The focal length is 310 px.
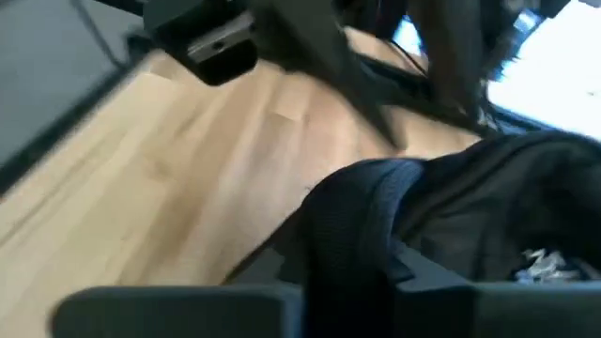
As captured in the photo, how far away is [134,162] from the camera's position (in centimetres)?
25.6

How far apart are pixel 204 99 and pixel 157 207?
140 millimetres

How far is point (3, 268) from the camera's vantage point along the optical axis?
184mm

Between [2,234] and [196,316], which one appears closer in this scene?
[196,316]

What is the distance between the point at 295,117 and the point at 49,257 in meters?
0.254

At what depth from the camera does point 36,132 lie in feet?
0.808

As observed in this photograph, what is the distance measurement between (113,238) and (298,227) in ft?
0.610

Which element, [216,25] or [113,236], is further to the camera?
[113,236]

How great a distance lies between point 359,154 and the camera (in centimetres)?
34.8

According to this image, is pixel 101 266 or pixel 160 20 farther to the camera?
pixel 101 266

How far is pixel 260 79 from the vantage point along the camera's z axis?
38.5cm

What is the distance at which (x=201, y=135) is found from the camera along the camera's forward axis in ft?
0.974

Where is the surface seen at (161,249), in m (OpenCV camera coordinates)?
(-0.101, 0.057, 0.218)

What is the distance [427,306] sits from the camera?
0.048 metres

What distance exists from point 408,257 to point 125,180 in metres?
0.241

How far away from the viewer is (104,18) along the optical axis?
0.367 meters

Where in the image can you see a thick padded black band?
(352,211)

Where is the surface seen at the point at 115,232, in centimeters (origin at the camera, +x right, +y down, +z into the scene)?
(-13.3, 4.5, 21.6)
